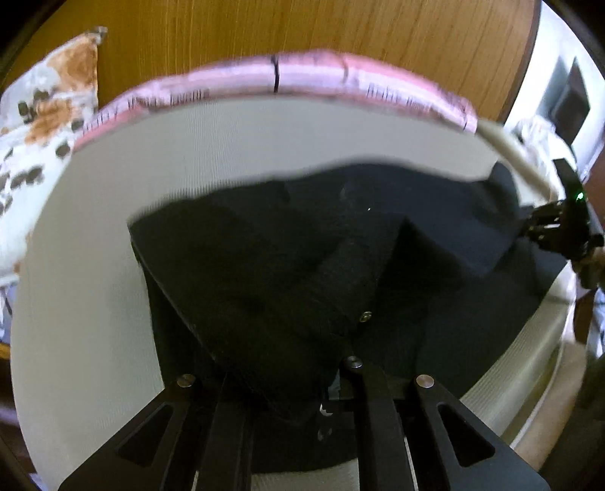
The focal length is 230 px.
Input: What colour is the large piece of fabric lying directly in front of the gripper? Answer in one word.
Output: Black
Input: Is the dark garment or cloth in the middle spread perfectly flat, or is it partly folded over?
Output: It is partly folded over, with creases and overlapping layers.
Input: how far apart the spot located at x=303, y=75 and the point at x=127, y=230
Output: 39.0 cm.
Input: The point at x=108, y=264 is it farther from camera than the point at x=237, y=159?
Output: No.
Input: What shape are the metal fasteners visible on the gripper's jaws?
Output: They are round.
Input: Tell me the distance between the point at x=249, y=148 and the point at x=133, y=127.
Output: 24.9 cm.
